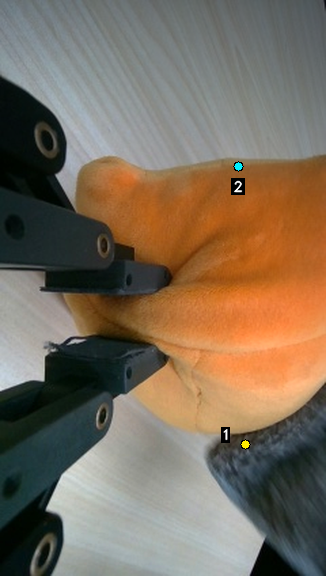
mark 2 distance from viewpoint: 4 inches
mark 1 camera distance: 5 inches
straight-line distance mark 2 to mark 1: 5 inches
